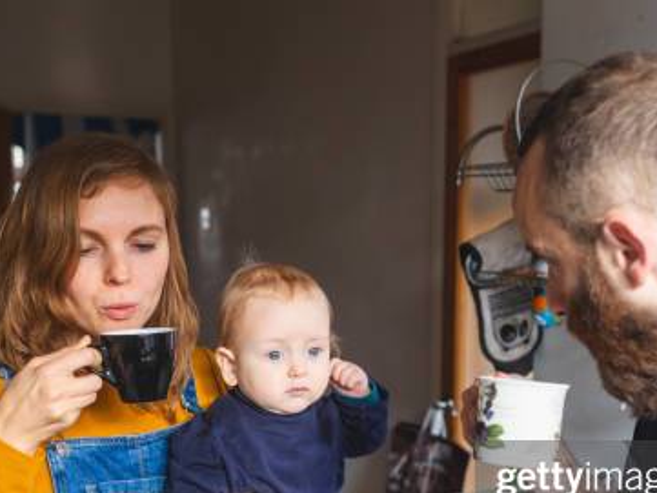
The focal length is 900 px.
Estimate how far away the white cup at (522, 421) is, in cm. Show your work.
Edges: (476, 418), (563, 418)
Actual size ~ 11.9 cm
Apparent size = 563 - 476 = 87 px
Depth = focal length * actual size / apparent size = 900 * 11.9 / 87 = 123.1 cm
